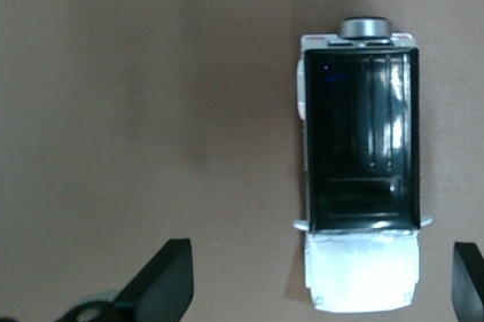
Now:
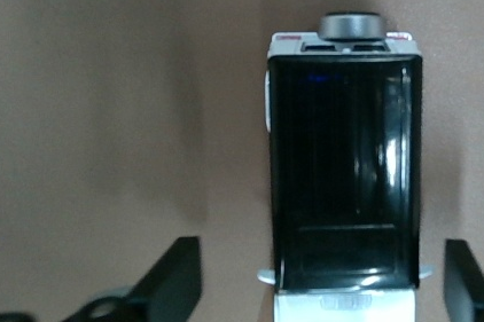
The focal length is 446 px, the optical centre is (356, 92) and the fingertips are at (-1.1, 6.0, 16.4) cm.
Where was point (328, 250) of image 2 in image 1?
[349, 198]
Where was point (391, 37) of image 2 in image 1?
[396, 36]
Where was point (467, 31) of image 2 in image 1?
[457, 32]
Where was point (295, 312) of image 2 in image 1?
[323, 251]
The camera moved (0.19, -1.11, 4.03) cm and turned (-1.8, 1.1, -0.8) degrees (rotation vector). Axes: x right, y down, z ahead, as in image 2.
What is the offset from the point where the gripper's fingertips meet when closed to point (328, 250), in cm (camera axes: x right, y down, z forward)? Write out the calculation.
Same point in image 1: (349, 198)
Lens distortion: small
Corrected for the turn = (349, 198) rotated by (1.8, -1.1, 0.8) degrees = (339, 183)
Disparity in y = 183 - 250 = -67 px
Pixels from centre = 183 - 92 = 91 px
Depth = (focal length · move down - pixels from centre · move ahead) / disparity = (446 · (-1.11) - 91 · 4.03) / (-67) = (-495.06 - 366.73) / (-67) = -861.79 / (-67) = 12.9 cm
Right of the camera = (x - centre x) · depth / focal length = (328 - 356) · 12.9 / 446 = -0.8 cm
Down from the camera = (y - centre y) · depth / focal length = (250 - 92) · 12.9 / 446 = 4.6 cm
From the fingertips = (right, down, depth) - fingertips = (-0.8, 4.6, 12.9) - (-1.1, 6.0, 16.4) = (0.3, -1.4, -3.5) cm
Between the fingers? maybe
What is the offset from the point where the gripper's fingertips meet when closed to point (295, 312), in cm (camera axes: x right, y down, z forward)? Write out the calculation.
Same point in image 1: (323, 251)
Lens distortion: small
Corrected for the turn = (323, 251) rotated by (1.8, -1.1, 0.8) degrees = (313, 235)
Disparity in y = 235 - 312 = -77 px
Pixels from centre = 235 - 92 = 143 px
Depth = (focal length · move down - pixels from centre · move ahead) / disparity = (446 · (-1.11) - 143 · 4.03) / (-77) = (-495.06 - 576.29) / (-77) = -1071.35 / (-77) = 13.9 cm
Right of the camera = (x - centre x) · depth / focal length = (295 - 356) · 13.9 / 446 = -1.9 cm
Down from the camera = (y - centre y) · depth / focal length = (312 - 92) · 13.9 / 446 = 6.9 cm
From the fingertips = (right, down, depth) - fingertips = (-1.9, 6.9, 13.9) - (-1.1, 6.0, 16.4) = (-0.8, 0.9, -2.5) cm
Between the fingers? maybe
